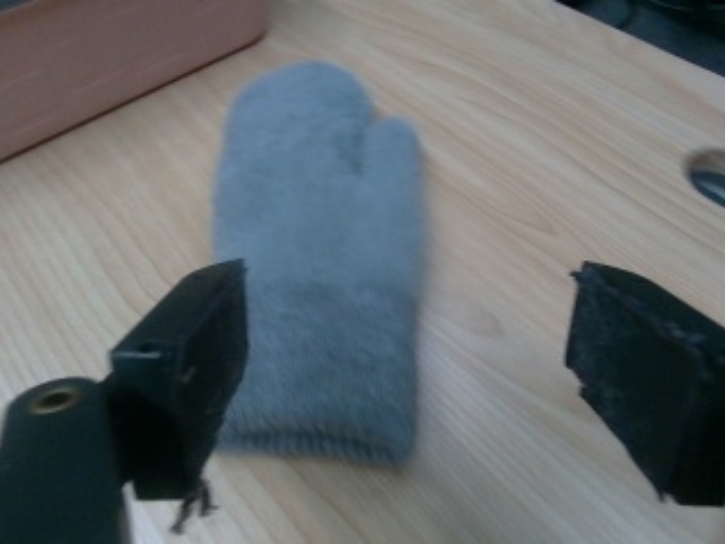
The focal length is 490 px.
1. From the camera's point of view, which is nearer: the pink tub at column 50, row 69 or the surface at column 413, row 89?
The pink tub at column 50, row 69, I think.
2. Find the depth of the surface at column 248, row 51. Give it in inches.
Maybe 13.3 inches.
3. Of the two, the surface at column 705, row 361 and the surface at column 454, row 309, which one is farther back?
The surface at column 454, row 309 is further.
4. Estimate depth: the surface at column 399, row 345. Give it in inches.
I'd estimate 7.1 inches.
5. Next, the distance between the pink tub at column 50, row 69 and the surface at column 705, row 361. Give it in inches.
My estimate is 12.1 inches.
